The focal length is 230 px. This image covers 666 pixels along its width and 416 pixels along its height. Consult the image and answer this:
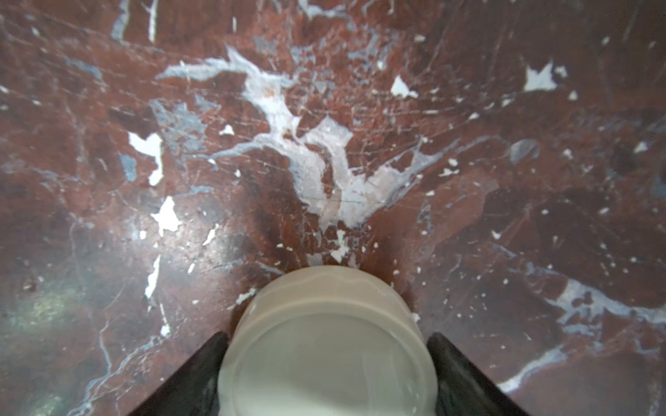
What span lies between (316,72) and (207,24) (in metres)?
0.036

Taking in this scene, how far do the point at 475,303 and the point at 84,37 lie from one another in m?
0.170

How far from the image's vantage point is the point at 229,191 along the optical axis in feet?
0.282

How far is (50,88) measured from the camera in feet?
0.245

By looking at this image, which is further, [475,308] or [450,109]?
[475,308]

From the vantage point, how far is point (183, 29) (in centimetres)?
7.3

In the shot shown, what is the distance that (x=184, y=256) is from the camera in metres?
0.091

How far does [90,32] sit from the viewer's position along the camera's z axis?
7.2 cm

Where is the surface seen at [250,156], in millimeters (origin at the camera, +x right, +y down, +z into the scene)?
(-27, -17, 83)

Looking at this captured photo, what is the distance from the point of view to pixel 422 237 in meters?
0.095

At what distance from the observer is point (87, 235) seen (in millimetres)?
87

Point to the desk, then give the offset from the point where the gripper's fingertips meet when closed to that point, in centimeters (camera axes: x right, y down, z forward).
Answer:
[47, 305], offset (-11.1, -1.5, -0.2)

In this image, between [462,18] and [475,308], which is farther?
[475,308]

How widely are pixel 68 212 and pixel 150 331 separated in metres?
0.053

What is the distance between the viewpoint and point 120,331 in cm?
9.7

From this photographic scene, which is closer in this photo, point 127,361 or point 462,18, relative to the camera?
point 462,18

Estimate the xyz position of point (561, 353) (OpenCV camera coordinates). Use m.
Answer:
(0.116, 0.066, 0.115)

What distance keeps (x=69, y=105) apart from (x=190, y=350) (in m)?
0.096
